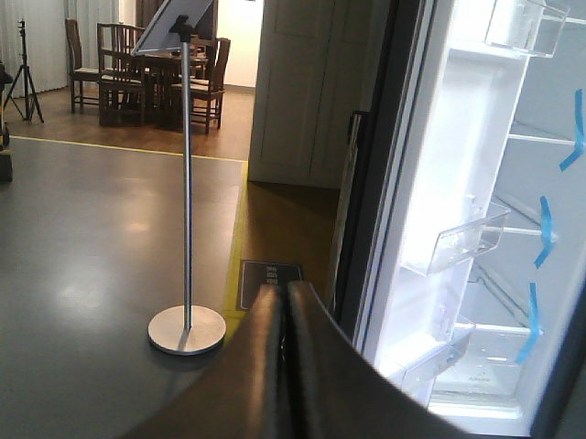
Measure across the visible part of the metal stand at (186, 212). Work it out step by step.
True size: about 105.2 cm
Opposite edges: (186, 25), (186, 354)
Size in pixels = 354 - 25 = 329 px
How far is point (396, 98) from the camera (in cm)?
72.0
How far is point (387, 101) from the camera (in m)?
0.733
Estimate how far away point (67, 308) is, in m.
1.726
